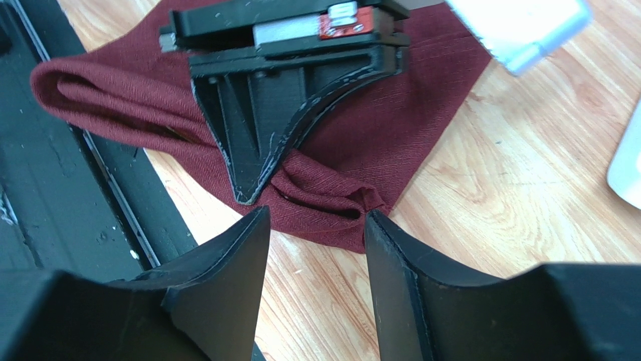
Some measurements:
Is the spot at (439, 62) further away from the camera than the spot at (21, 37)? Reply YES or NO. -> NO.
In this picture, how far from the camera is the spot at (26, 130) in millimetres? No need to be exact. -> Roughly 247 mm.
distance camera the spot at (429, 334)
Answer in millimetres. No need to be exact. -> Roughly 62 mm.
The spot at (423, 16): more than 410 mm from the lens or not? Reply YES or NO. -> NO.
